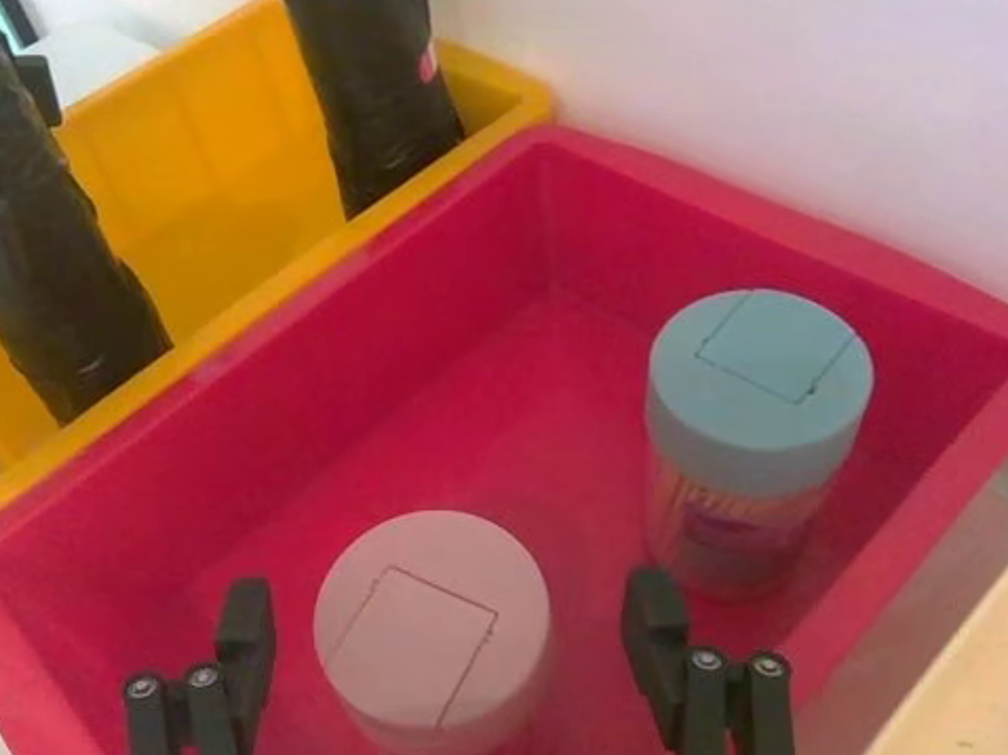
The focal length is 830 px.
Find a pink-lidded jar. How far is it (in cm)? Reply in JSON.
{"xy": [433, 644], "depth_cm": 16.4}
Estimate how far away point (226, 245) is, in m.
0.39
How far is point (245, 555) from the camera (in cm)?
28.5
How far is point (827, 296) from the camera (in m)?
0.23
